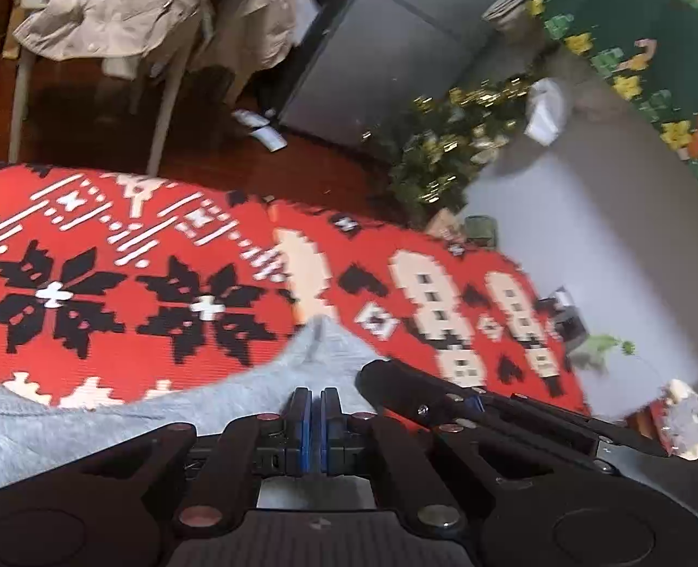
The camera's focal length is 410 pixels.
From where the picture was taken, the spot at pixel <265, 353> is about 20.2 cm away.
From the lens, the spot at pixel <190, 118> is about 116.0 cm away.
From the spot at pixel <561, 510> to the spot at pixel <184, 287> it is 19.4 cm.
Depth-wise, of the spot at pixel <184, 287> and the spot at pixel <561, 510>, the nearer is the spot at pixel <561, 510>.
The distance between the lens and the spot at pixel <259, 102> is 138.9 cm.
